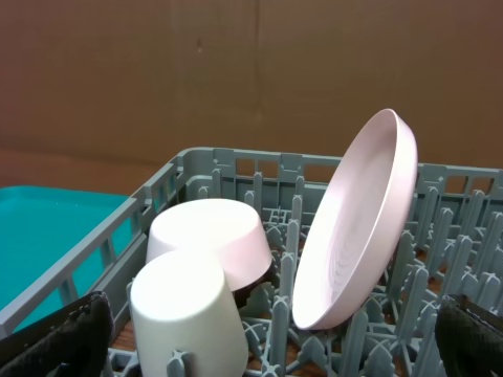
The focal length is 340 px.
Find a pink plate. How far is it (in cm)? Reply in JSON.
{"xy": [363, 211], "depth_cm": 31.2}
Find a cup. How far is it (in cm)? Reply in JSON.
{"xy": [186, 318], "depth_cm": 19.0}
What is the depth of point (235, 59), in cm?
56.1
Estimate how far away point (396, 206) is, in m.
0.191
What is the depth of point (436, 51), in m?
0.502
